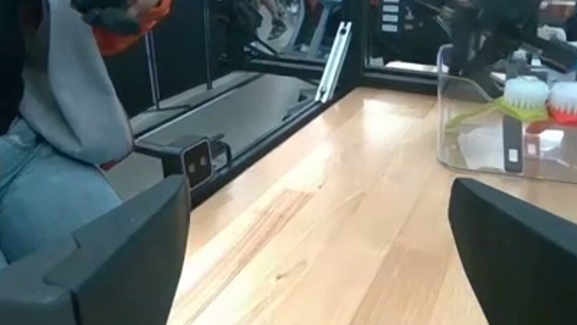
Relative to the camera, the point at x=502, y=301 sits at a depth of 0.088 meters.
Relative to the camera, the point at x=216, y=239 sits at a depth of 0.418 meters.
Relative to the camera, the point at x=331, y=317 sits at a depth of 0.334 meters.
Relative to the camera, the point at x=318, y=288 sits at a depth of 0.359 meters.
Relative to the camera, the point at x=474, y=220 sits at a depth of 0.097 meters.
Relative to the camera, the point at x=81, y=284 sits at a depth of 0.061 meters.
